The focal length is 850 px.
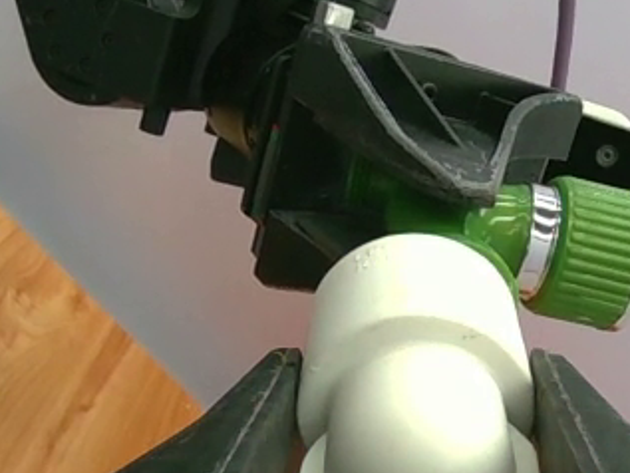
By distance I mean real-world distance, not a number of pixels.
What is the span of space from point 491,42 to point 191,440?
0.656 metres

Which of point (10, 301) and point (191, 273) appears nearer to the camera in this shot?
point (10, 301)

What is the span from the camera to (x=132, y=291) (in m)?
0.863

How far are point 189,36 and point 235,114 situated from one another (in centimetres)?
3.3

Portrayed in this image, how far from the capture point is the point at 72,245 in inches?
33.37

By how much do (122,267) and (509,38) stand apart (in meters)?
0.425

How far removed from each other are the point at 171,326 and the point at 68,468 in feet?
0.784

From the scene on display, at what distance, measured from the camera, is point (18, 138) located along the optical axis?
80.6 cm

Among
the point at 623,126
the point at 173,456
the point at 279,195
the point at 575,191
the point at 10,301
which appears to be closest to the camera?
the point at 173,456

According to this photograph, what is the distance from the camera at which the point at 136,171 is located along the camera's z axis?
806mm

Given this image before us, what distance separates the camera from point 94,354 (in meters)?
0.754

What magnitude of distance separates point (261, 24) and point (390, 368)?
9.66 inches

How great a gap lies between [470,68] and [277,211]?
73 mm

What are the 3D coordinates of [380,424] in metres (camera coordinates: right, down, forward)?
(0.009, 0.024, 0.109)

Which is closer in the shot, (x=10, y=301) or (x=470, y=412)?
(x=470, y=412)

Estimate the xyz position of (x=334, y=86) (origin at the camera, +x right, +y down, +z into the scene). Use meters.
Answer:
(0.006, -0.039, 0.224)

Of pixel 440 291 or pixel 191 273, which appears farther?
pixel 191 273

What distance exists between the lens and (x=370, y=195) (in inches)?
9.66

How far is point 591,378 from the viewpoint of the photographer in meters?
0.852

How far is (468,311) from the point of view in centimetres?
12.5

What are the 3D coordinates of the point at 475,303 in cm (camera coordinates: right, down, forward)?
(2.5, 1.0, 12.8)

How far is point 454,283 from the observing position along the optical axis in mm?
130

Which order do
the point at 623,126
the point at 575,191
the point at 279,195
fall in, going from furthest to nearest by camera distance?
the point at 623,126
the point at 279,195
the point at 575,191
